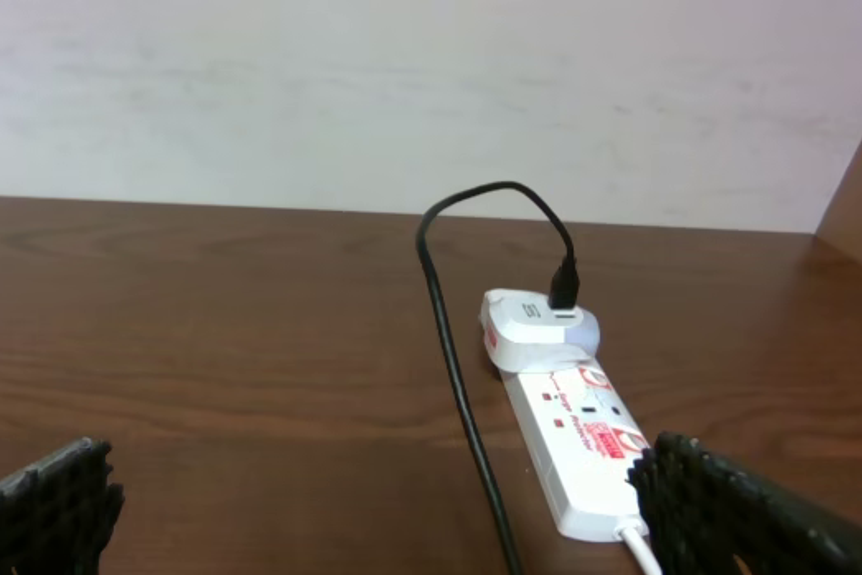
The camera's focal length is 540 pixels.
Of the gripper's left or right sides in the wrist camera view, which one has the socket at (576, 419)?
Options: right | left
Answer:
right
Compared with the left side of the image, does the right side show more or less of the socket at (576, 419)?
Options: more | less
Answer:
more
